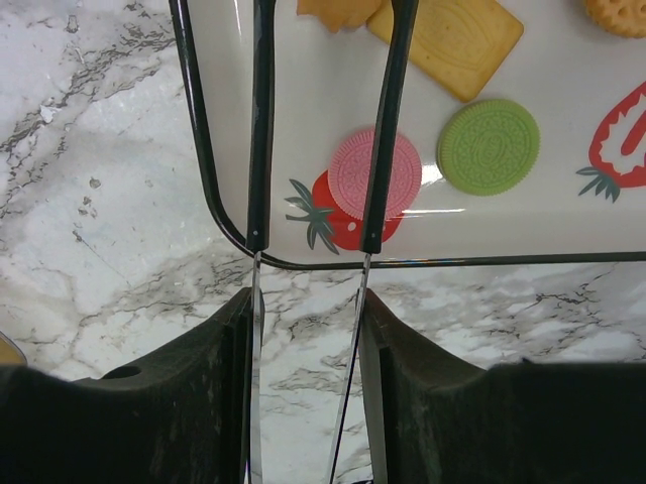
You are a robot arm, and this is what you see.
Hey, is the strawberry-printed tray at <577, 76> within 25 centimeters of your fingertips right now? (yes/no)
yes
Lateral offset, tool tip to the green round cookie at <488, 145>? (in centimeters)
8.0 to the right
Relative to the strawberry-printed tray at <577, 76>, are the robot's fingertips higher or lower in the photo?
lower
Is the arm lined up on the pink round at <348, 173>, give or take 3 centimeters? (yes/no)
yes
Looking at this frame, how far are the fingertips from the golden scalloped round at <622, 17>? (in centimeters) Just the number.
15.6
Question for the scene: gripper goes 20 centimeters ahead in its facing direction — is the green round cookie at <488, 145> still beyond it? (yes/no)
no
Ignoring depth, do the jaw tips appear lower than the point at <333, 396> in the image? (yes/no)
no
